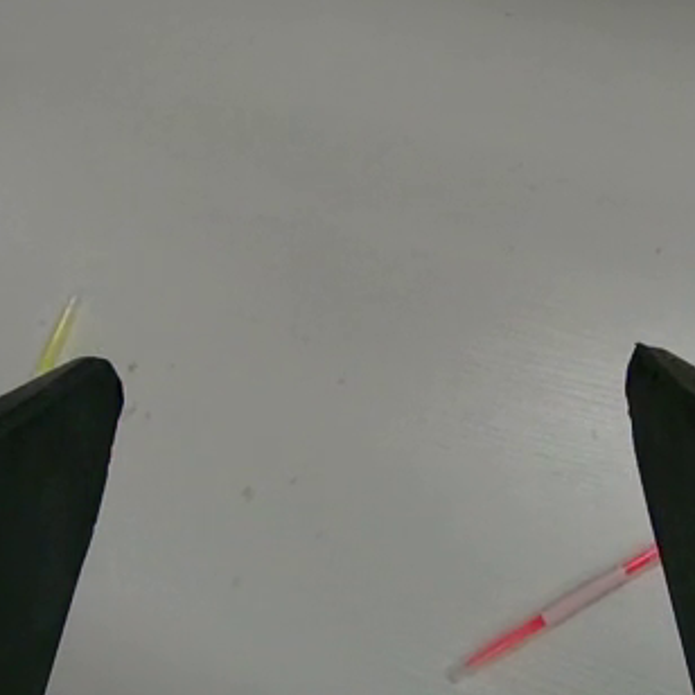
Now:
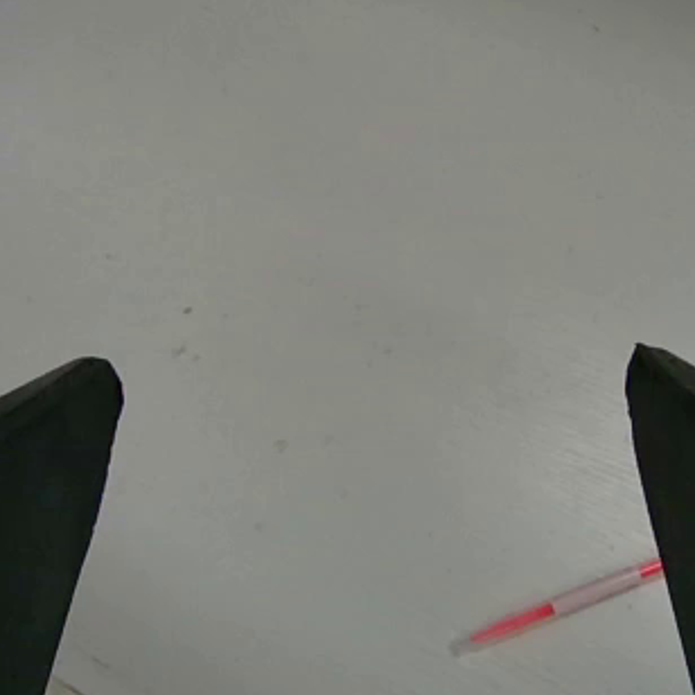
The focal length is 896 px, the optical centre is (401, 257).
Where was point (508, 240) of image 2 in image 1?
[448, 246]
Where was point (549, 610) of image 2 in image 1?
[540, 622]
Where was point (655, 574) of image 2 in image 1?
[641, 570]
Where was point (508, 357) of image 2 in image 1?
[465, 368]
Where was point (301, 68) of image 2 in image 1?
[213, 97]
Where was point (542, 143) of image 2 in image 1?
[469, 141]
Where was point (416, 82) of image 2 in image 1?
[333, 95]
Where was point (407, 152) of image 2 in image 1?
[333, 169]
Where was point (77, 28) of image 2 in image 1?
out of view
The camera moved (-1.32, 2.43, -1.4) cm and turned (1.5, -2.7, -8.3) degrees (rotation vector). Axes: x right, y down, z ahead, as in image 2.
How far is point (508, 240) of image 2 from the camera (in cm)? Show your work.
Same point in image 1: (448, 246)
Lens distortion: small
Corrected for the turn = (448, 246) rotated by (-1.5, 2.7, 8.3) degrees = (490, 279)
Shift in y = 279 - 240 = 39 px
Pixels from centre = 279 - 257 = 22 px
Depth = (focal length × move down - pixels from centre × move ahead) / shift = (896 × 2.43 - 22 × (-1.4)) / 39 = (2177.28 - (-30.8)) / 39 = 2208.08 / 39 = 56.6 cm
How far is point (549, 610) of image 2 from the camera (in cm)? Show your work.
Same point in image 1: (540, 622)
Lens distortion: small
Corrected for the turn = (540, 622) rotated by (-1.5, 2.7, 8.3) degrees = (528, 672)
Shift in y = 672 - 610 = 62 px
Pixels from centre = 672 - 257 = 415 px
Depth = (focal length × move down - pixels from centre × move ahead) / shift = (896 × 2.43 - 415 × (-1.4)) / 62 = (2177.28 - (-581)) / 62 = 2758.28 / 62 = 44.5 cm
